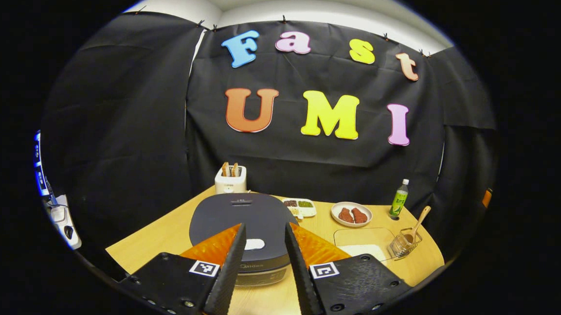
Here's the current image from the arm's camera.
Input: Is it more than 300 mm from the camera to the green bottle at (400, 202)? Return JSON.
Output: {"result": true}
Input: Is it more than 400 mm from the camera to the small divided dish at (299, 205)? Return JSON.
Output: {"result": true}
Input: Is it more than 140 mm from the camera to the dark grey rice cooker at (247, 214)? Return JSON.
Output: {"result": true}
Input: Is it more than 1400 mm from the camera to the toaster at (229, 181)? Return JSON.
Output: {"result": false}
